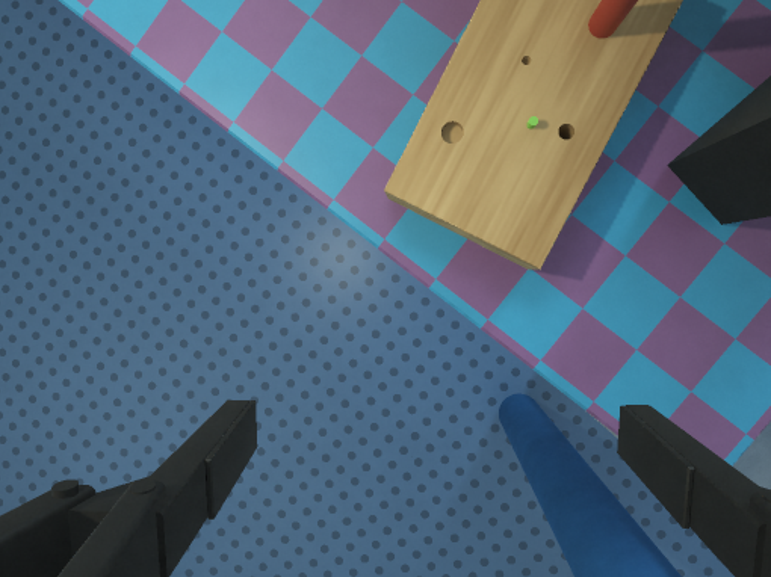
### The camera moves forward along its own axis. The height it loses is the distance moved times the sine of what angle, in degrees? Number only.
85

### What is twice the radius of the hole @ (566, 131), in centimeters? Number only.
1

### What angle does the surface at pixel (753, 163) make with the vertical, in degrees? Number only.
0

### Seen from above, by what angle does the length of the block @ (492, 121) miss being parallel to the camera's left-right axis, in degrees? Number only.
63

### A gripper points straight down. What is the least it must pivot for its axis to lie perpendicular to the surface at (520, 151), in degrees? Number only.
0

